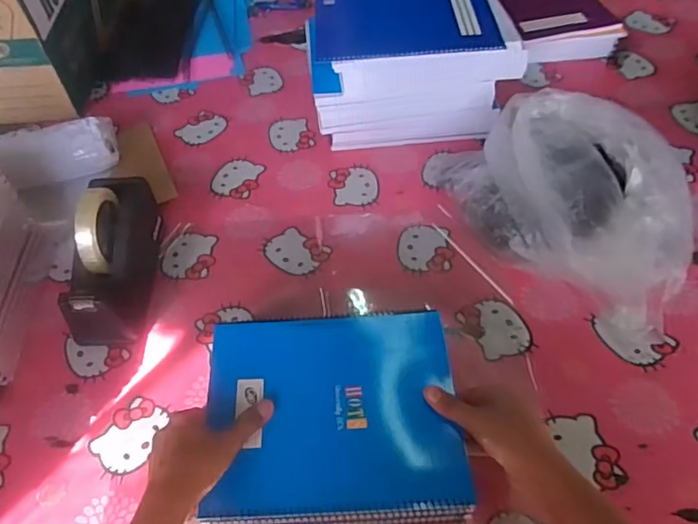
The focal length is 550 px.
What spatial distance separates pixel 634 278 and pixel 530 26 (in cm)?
56.0

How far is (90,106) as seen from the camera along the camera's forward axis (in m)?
0.957

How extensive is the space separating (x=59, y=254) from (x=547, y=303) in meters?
0.652

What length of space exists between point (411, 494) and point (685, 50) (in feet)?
3.112

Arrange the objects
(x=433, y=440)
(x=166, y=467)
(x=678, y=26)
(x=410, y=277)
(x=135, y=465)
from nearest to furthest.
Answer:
(x=166, y=467) → (x=433, y=440) → (x=135, y=465) → (x=410, y=277) → (x=678, y=26)

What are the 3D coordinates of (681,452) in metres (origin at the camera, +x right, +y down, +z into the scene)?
(0.338, 0.194, 0.585)

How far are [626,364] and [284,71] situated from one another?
73.0 cm

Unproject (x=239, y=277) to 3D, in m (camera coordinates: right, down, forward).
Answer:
(-0.146, 0.020, 0.727)

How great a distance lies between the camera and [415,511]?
0.509 meters

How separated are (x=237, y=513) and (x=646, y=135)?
63.6 centimetres

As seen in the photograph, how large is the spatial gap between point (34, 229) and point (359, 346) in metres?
0.476

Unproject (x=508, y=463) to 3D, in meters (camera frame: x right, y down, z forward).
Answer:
(0.133, 0.170, 0.476)

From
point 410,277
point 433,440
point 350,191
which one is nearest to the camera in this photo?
point 433,440

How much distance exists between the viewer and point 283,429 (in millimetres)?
539

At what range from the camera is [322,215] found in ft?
2.593

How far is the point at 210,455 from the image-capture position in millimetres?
488

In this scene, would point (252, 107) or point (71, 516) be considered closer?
point (71, 516)

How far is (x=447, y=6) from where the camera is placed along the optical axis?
0.817 m

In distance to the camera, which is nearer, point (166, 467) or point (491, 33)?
point (166, 467)

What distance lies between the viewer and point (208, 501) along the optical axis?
50.1cm

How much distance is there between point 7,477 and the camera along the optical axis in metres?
0.576

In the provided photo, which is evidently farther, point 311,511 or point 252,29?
point 252,29

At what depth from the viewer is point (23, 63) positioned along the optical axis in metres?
0.843
